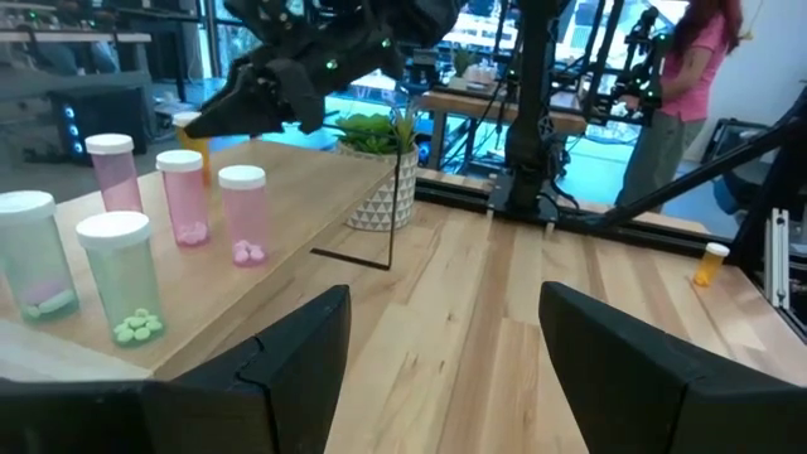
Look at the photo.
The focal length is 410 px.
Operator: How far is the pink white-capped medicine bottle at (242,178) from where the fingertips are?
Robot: roughly 0.18 meters
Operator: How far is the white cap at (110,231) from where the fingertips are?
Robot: roughly 0.15 meters
